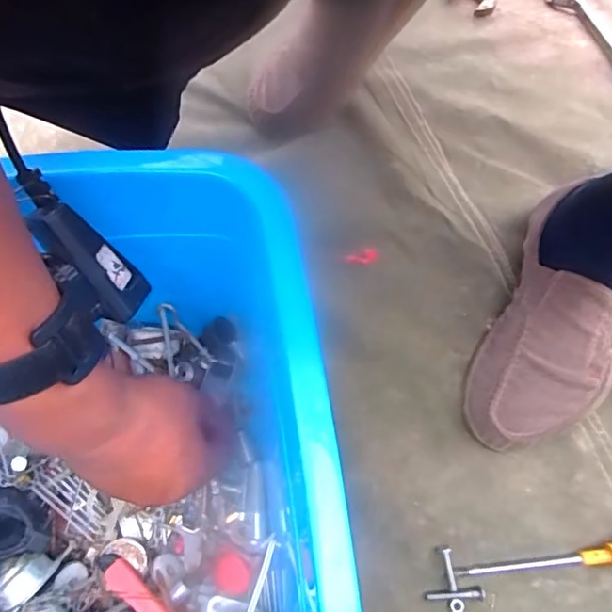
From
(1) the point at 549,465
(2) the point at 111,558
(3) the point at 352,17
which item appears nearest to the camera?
(2) the point at 111,558

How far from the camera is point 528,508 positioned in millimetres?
448

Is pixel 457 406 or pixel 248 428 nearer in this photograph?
pixel 248 428

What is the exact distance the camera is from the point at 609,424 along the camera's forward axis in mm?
481

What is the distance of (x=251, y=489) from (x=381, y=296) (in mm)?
203

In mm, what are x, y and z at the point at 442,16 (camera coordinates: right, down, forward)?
(156, -333, 655)

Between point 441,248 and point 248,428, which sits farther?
point 441,248

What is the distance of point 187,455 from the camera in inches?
12.66

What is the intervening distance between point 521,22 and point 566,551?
1.812 ft

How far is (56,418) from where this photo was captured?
25.7 centimetres

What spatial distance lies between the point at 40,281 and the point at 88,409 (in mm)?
67

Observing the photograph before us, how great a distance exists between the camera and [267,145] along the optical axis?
55.2cm

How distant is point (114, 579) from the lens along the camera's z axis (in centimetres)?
38.0

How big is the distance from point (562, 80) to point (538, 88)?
33 millimetres

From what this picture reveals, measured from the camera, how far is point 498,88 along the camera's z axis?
2.014 ft

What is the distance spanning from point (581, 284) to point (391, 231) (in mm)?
170

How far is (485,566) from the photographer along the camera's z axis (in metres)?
0.425

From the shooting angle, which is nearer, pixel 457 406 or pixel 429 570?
pixel 429 570

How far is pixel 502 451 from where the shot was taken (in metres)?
0.454

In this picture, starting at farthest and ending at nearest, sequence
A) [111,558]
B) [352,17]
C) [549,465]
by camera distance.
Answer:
[352,17] → [549,465] → [111,558]

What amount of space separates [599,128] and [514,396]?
331 millimetres

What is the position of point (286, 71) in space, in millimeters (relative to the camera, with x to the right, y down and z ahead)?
(-19, -227, 541)

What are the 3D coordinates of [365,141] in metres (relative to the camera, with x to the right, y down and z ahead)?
(0.060, -0.167, 0.571)
